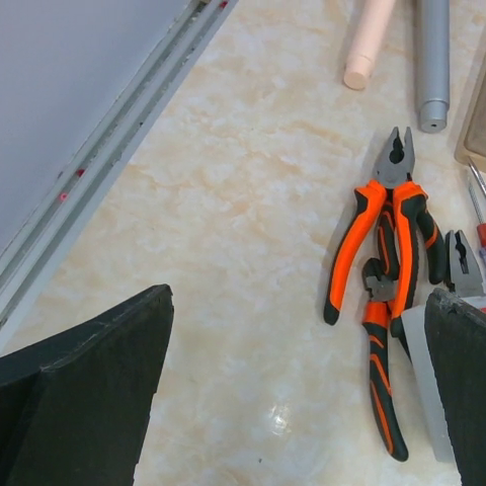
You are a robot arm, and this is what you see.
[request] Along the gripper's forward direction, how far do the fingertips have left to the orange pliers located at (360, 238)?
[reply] 164 mm
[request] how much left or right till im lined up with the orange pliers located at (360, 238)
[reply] 56 mm right
